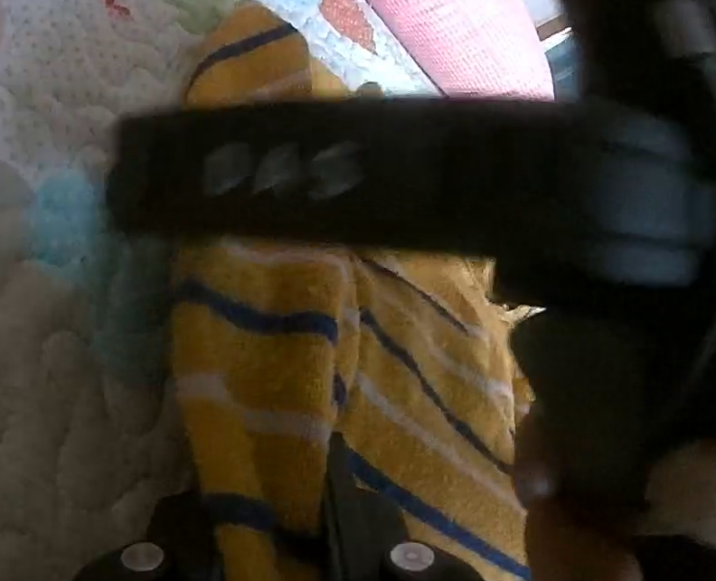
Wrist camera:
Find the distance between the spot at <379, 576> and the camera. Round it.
8cm
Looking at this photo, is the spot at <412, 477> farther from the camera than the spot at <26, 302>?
yes
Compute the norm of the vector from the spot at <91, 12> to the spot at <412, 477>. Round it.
18cm
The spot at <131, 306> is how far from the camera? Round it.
12cm
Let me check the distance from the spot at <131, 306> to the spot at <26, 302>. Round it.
3cm
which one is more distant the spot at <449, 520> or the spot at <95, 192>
the spot at <449, 520>
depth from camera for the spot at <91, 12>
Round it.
15cm
